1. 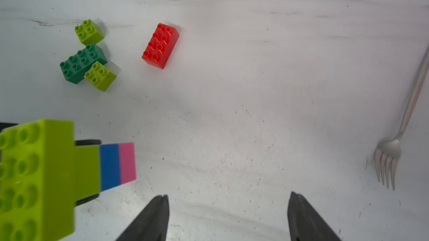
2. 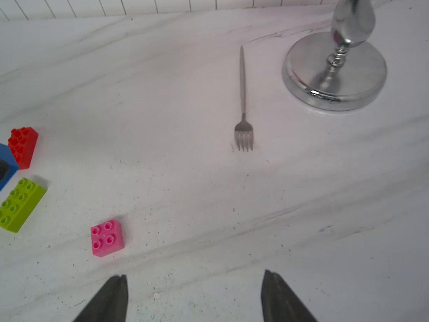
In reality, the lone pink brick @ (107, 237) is 3.8 centimetres wide.
